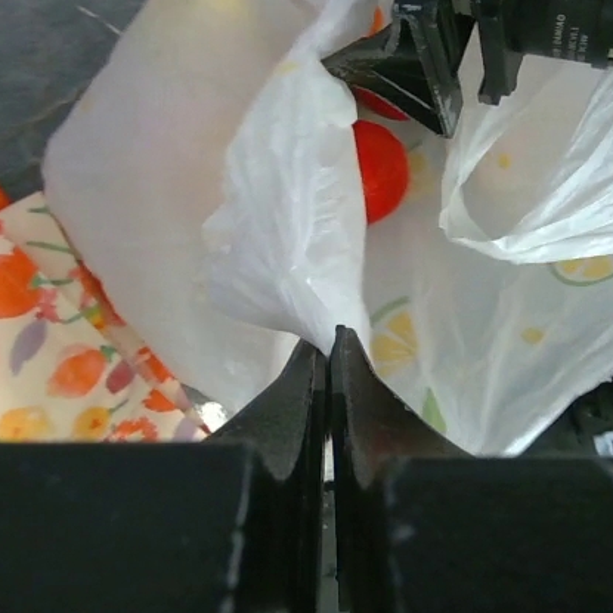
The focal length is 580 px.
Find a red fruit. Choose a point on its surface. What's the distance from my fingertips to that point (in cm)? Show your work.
Where the fingertips would meet: pixel (329, 340), depth ≈ 14.9 cm
Red fruit: pixel (380, 170), depth ≈ 41.7 cm
Forward = object depth - fingertip depth = 41.7 - 14.9 = 26.8 cm
Right of the fingertips ≈ 3.3 cm
Down from the fingertips ≈ -8.8 cm
Total distance = √(forward² + right² + down²) = √(26.8² + 3.3² + (-8.8)²) = 28.4 cm
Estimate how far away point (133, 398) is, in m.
0.348
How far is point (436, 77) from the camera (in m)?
0.235
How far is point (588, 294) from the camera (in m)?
0.304
